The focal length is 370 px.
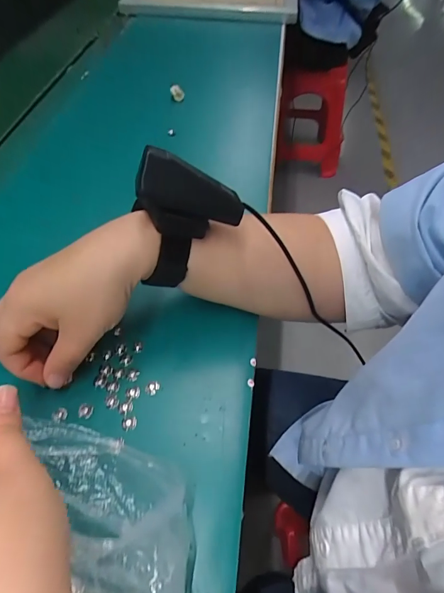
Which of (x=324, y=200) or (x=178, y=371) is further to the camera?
(x=324, y=200)

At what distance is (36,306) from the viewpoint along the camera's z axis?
0.233 metres

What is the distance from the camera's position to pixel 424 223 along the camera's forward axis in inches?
10.42

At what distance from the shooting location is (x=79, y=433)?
0.245 meters

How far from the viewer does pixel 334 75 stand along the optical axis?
1.272 metres

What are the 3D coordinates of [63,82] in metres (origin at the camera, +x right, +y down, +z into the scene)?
(-0.287, -0.386, 0.665)

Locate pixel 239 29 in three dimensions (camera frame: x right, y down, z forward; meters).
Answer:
(0.039, -0.596, 0.821)

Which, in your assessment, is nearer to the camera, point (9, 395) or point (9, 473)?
point (9, 473)

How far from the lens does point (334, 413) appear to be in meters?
0.309

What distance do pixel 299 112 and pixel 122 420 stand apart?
5.849ft

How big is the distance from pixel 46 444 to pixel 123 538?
75 millimetres

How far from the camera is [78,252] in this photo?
0.234 meters

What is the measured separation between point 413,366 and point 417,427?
0.115ft

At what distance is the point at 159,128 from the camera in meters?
1.204

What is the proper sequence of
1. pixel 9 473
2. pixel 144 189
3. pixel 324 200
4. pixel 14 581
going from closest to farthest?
pixel 14 581, pixel 9 473, pixel 144 189, pixel 324 200

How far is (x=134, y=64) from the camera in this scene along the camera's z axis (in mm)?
880

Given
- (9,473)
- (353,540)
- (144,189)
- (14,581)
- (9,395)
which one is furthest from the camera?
(353,540)

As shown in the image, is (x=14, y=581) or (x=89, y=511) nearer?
(x=14, y=581)

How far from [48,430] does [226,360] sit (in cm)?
13.4

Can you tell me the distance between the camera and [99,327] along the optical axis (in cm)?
25.3

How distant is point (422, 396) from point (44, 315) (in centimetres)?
23.6

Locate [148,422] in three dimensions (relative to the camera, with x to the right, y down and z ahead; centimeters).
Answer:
(-5.3, 9.1, 26.5)

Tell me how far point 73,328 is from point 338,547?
244 mm
